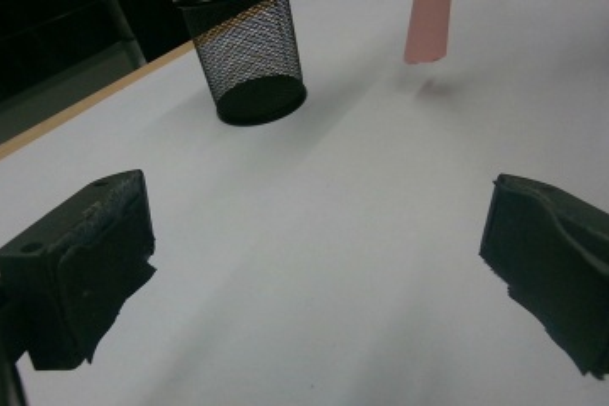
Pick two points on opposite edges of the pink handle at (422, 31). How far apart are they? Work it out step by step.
Real size ≈ 2.7 cm
Opposite edges: (408, 30), (447, 33)
Apparent size = √((447 − 408)² + (33 − 30)²) = 39 px
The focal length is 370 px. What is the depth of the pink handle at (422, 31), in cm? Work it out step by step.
Depth = focal length × real size / apparent size = 370 × 2.7 / 39 = 25.6 cm
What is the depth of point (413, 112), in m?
0.278
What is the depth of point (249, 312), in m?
0.175
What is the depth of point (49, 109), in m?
1.568
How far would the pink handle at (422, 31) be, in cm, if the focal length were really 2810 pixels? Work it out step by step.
Depth = focal length × real size / apparent size = 2810 × 2.7 / 39 = 194.5 cm
